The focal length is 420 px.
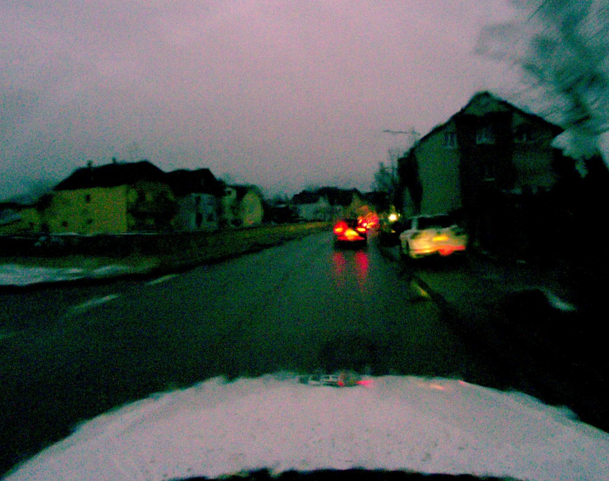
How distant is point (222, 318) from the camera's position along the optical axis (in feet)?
21.7

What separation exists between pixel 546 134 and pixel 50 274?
1179cm

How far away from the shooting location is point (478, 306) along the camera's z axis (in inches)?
272

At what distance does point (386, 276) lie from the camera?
11.0 meters

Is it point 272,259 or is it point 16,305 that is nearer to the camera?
point 16,305

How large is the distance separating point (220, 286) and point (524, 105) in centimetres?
717

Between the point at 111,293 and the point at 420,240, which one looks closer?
the point at 111,293

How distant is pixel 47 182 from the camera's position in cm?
2784

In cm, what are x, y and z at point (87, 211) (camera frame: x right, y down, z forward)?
(-2708, -364, 5374)

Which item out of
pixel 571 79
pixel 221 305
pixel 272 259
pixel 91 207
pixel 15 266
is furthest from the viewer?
pixel 91 207

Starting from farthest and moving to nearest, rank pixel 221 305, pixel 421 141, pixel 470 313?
pixel 421 141
pixel 221 305
pixel 470 313

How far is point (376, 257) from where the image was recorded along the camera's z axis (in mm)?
17811

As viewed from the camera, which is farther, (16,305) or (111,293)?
(111,293)

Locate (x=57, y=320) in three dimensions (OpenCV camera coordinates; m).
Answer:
(-3.83, 1.21, 6.79)

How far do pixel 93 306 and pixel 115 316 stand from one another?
3.85ft

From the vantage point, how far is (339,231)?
74.9 ft

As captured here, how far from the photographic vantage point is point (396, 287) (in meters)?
9.56

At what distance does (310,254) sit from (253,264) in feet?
14.4

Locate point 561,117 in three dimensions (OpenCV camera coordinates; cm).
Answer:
(291, -136, 449)

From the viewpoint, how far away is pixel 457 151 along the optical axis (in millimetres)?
31696

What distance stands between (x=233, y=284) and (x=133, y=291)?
215 centimetres

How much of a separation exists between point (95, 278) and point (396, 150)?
1875cm

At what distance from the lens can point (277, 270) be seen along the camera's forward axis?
507 inches
